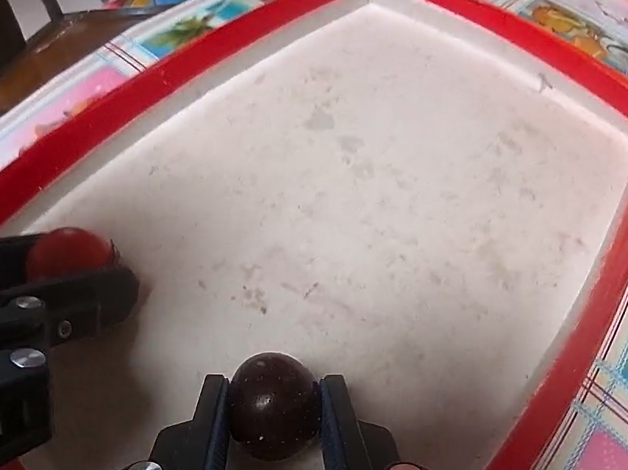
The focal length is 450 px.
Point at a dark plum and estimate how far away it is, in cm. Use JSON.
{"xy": [274, 416], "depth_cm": 10.2}
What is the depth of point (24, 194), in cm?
17.2
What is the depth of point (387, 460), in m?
0.080
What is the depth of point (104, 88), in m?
0.217
